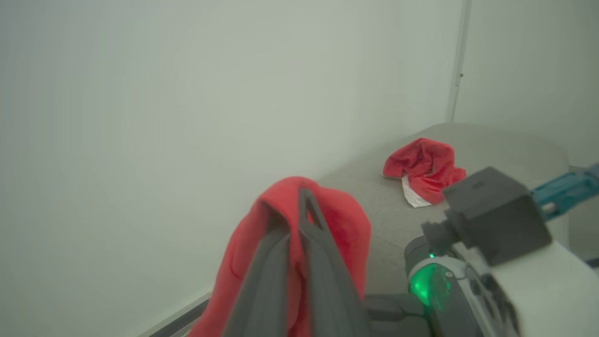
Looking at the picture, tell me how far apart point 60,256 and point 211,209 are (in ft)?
1.051

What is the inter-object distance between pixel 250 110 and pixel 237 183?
210mm

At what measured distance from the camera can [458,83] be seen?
1270mm

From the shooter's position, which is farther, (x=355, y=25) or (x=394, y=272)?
(x=355, y=25)

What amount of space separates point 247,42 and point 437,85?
1277 mm

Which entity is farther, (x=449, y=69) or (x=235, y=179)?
(x=449, y=69)

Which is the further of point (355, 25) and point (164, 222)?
point (355, 25)

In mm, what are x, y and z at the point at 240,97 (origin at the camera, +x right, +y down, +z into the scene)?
(-157, -209, 591)

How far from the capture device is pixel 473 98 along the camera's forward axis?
1210 mm

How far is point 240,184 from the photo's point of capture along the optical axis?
2.208 ft

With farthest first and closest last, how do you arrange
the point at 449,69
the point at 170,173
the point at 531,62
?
the point at 449,69
the point at 531,62
the point at 170,173

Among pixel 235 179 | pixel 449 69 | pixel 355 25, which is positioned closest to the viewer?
pixel 235 179

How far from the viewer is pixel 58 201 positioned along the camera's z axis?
0.407 m

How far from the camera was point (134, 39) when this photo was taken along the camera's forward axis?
1.355 feet

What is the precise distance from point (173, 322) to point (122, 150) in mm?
507

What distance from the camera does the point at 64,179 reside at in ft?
1.324

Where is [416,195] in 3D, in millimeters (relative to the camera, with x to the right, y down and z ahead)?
(248, 38, 490)

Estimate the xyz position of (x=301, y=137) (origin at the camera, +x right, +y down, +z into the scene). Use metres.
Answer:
(0.001, -0.137, 0.780)

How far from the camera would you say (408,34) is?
0.996 metres

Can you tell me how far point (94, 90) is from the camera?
39.7 cm

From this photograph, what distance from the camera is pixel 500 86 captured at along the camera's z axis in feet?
3.546

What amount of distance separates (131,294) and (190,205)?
264mm

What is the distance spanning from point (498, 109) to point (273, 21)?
1.193 m
